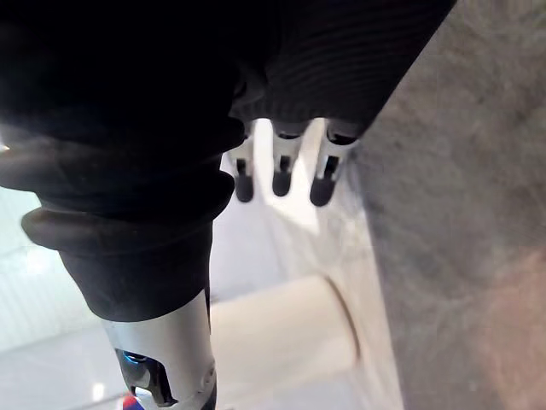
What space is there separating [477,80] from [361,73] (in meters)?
0.077

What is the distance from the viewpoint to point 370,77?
70mm

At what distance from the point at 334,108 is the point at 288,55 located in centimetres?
3.1

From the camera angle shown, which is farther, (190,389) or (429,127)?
(429,127)

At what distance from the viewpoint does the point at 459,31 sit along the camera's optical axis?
0.101 m

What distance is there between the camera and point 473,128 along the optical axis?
11.4 centimetres

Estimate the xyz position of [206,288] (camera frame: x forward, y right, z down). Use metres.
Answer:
(0.082, -0.019, 0.024)

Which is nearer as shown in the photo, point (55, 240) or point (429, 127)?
point (55, 240)

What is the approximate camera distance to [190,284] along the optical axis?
71mm

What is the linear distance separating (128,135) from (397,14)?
5.7cm

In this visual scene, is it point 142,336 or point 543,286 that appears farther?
point 543,286

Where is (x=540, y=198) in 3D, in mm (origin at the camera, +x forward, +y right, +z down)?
(116, 126, -7)

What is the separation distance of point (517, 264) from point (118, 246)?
17.7cm

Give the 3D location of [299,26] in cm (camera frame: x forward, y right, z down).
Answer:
(5.2, 0.7, -3.8)

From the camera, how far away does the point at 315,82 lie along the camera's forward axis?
7.2 centimetres

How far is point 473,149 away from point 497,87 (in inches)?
1.03

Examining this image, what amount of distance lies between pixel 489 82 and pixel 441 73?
1.9cm

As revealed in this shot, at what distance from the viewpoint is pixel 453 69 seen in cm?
10.8

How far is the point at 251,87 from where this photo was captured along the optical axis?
6.0 centimetres

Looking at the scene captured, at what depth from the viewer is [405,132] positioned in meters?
0.121

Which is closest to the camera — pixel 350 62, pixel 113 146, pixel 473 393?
pixel 113 146

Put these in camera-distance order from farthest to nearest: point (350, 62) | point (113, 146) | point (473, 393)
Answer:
point (473, 393) → point (350, 62) → point (113, 146)

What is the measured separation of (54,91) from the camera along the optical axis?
3.8 cm
